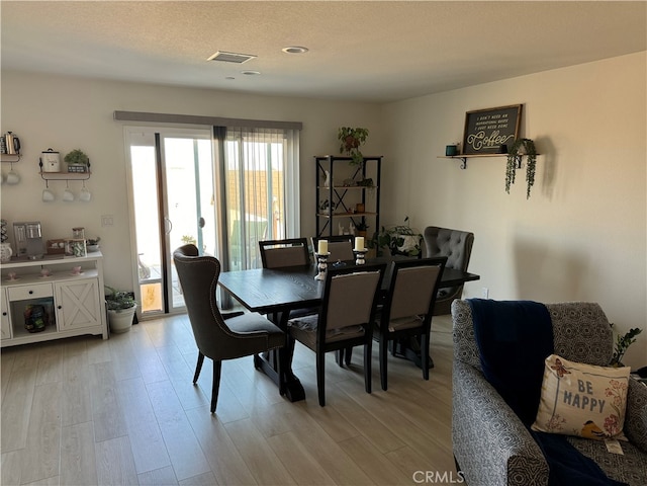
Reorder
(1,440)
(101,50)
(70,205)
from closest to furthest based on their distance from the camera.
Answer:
(1,440) < (101,50) < (70,205)

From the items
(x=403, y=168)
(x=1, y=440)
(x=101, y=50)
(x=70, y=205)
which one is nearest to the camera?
(x=1, y=440)

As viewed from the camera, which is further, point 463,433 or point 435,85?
point 435,85

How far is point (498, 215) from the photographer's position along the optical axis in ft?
14.2

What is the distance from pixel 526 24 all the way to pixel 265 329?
2473 mm

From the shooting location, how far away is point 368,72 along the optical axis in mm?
3781

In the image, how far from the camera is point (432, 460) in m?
2.43

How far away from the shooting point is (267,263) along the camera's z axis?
12.8 ft

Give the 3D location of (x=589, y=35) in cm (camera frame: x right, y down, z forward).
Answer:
(167, -129, 275)

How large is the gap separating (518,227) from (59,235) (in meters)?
4.38

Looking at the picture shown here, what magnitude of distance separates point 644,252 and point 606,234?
0.98 ft

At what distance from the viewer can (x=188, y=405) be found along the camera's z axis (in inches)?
117

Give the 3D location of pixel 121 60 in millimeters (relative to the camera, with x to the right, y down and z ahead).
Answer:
(-1535, -1389, 3350)

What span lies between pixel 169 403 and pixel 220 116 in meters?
3.04

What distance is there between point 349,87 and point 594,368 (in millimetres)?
3446

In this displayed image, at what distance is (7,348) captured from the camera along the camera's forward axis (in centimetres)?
386

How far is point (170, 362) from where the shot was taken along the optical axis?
3.64m

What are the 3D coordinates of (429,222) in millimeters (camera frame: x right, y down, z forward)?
(1249, -245, 5203)

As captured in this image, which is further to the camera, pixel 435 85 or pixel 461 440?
pixel 435 85

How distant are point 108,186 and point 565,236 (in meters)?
4.28

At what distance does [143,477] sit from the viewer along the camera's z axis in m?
2.27

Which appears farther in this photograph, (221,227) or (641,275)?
(221,227)

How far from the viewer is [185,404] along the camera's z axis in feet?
9.80
